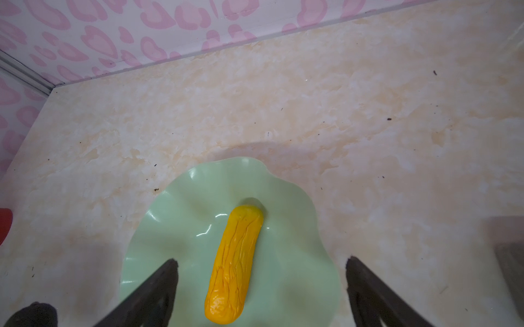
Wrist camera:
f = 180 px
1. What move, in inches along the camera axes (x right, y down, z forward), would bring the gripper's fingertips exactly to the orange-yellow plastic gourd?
(-1.1, 1.8, 4.0)
